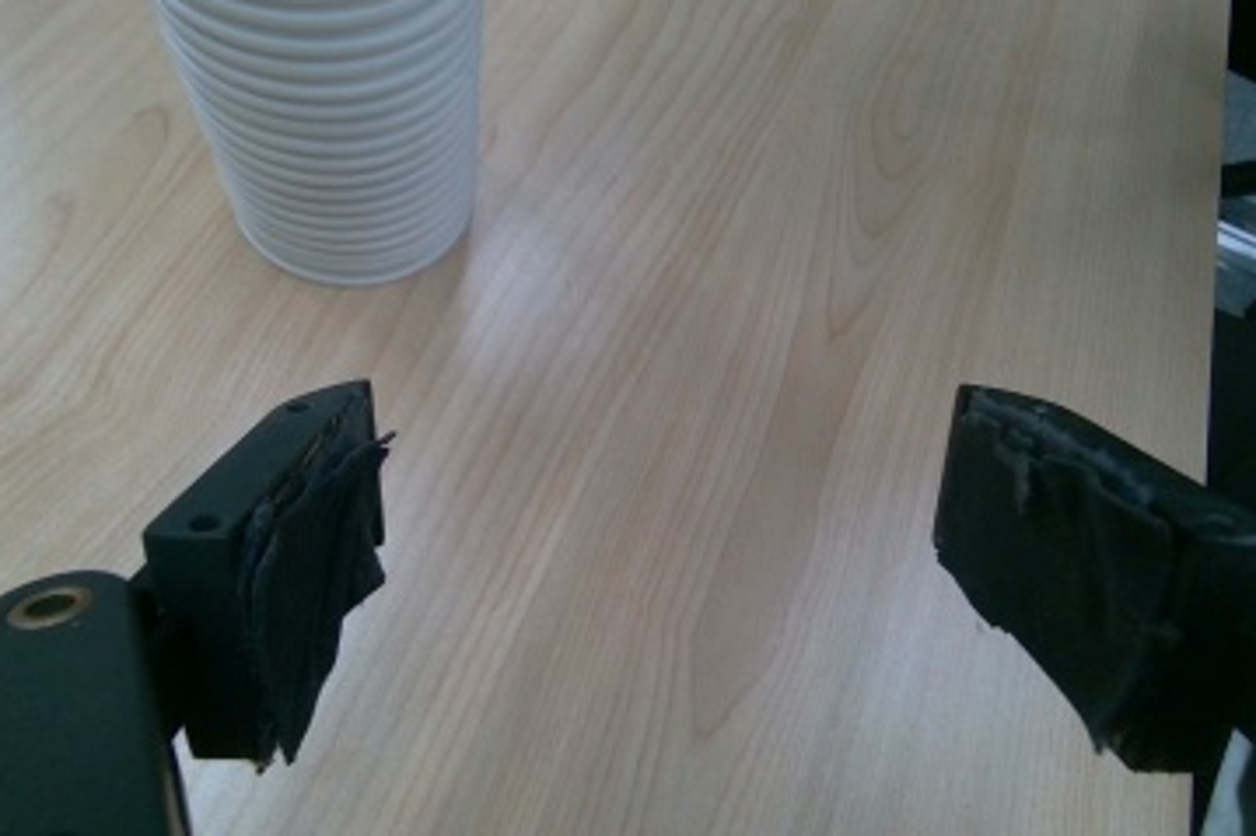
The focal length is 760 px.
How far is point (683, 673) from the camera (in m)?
0.190
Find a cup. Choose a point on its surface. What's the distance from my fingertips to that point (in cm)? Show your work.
Where the fingertips would meet: pixel (652, 430), depth: about 11.2 cm
Cup: pixel (330, 78), depth: about 15.7 cm
Forward = object depth - fingertip depth = 15.7 - 11.2 = 4.5 cm
Right of the fingertips: about -6.2 cm
Down from the fingertips: about -7.2 cm
Distance = sqrt(forward^2 + right^2 + down^2) = sqrt(4.5^2 + (-6.2)^2 + (-7.2)^2) = 10.5 cm
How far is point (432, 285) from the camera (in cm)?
22.5
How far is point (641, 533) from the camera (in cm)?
20.3
